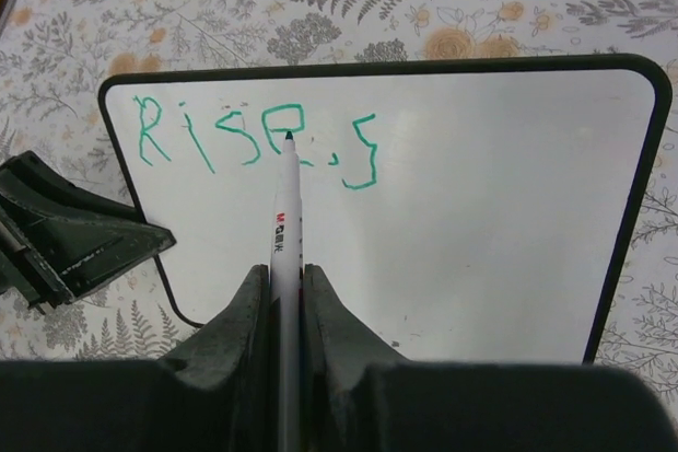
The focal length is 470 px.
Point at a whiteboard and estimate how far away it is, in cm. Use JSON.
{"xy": [470, 164], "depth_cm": 22.7}
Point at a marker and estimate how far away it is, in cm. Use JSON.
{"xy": [287, 210], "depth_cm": 15.4}
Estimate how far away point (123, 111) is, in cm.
29.6
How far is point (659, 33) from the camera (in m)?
0.345
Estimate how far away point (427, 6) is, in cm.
42.1
